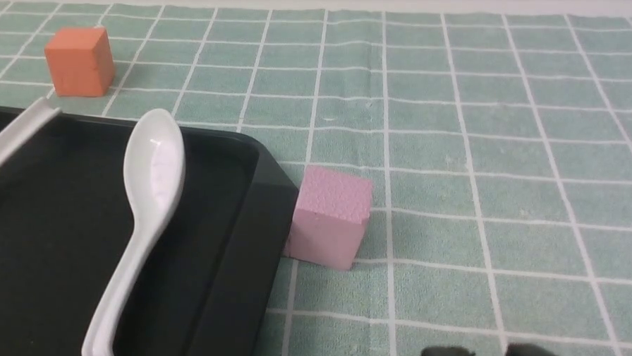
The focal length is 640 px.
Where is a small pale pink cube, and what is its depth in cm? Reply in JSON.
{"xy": [330, 216], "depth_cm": 28.9}
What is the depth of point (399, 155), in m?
0.381
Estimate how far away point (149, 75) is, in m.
0.475
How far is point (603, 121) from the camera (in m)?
0.392
